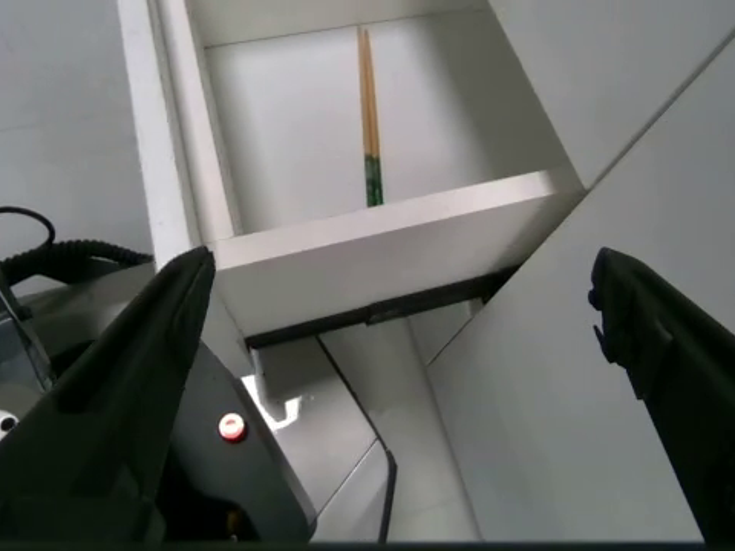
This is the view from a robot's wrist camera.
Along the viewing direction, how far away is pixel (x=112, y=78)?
90.5 cm

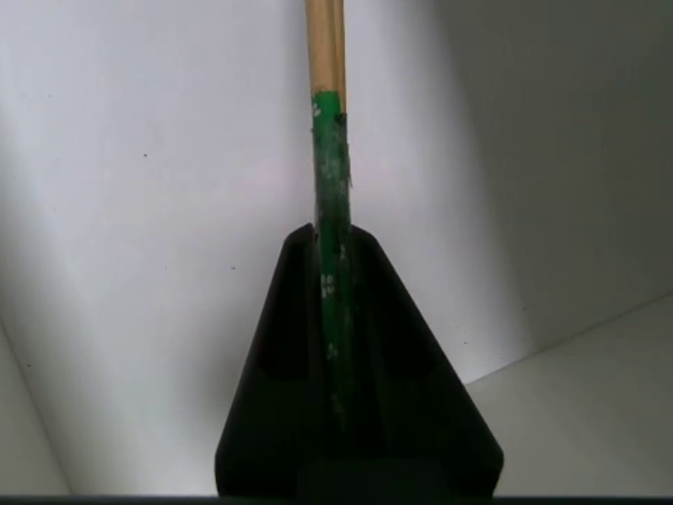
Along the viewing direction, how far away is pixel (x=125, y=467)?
20.1 cm

